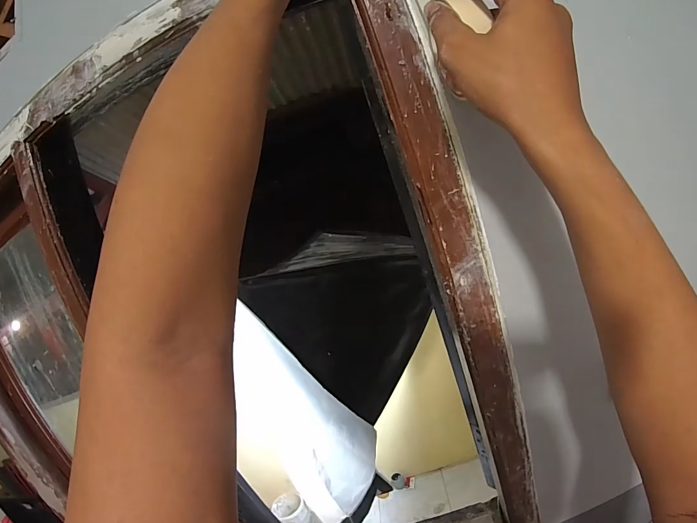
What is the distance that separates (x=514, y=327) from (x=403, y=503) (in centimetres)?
189.9

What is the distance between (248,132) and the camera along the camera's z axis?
209 millimetres

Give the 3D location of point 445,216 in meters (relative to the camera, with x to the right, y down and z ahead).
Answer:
(0.086, -0.041, 0.344)

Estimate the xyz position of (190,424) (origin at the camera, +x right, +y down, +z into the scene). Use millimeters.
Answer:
(-73, 70, 156)

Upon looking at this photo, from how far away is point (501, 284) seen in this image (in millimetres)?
360

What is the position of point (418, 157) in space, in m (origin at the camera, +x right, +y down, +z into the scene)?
(0.059, -0.091, 0.331)

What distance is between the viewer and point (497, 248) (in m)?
0.351

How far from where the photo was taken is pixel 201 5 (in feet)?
0.968

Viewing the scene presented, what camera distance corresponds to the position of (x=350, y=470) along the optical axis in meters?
0.704

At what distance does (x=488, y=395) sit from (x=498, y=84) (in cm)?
33.4

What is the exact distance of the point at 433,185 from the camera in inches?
13.25

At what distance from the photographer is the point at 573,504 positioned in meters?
0.457

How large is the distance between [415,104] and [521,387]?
0.316m

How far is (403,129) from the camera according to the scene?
325 millimetres

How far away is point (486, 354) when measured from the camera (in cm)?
38.3

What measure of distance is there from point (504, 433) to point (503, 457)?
4.4cm
